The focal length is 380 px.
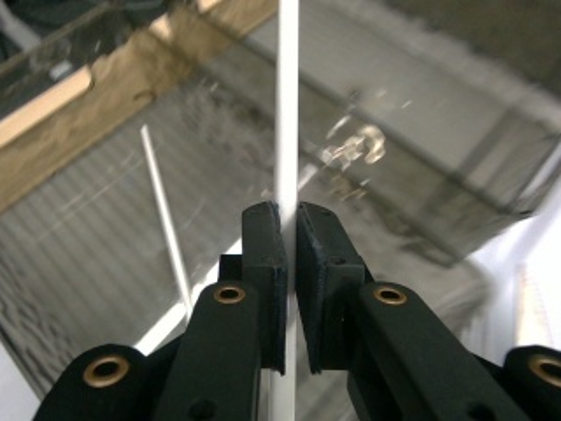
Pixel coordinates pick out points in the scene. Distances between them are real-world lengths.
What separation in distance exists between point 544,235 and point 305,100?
0.581 ft

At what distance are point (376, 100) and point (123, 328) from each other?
0.242 metres

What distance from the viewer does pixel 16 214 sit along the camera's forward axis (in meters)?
0.244

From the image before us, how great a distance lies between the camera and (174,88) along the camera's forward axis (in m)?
0.294

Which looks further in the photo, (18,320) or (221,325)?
(18,320)

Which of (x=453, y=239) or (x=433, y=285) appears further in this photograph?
(x=433, y=285)

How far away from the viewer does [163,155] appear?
0.882 feet

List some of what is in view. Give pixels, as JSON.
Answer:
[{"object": "chopstick", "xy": [284, 106]}]

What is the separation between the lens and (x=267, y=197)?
258mm

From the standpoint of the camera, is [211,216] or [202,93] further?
[202,93]

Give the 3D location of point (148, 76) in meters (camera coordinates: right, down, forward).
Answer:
(-0.100, -0.101, 0.280)

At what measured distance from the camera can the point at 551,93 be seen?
0.309 meters

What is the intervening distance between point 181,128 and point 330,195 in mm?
120

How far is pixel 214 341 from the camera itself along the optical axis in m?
0.058

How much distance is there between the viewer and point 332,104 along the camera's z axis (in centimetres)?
20.6

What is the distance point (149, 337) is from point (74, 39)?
185mm

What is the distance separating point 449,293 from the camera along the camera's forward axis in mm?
236

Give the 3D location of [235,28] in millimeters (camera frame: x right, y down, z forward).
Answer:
(-39, -157, 327)
